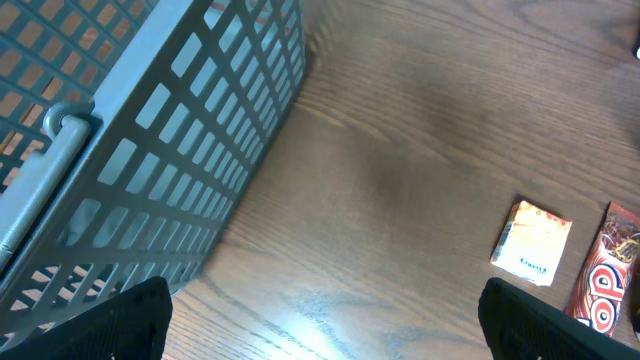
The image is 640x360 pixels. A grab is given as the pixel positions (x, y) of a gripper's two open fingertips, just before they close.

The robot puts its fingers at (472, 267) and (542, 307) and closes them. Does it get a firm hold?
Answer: No

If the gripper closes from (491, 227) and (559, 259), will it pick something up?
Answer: Yes

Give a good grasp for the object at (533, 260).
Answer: [[495, 211], [555, 278]]

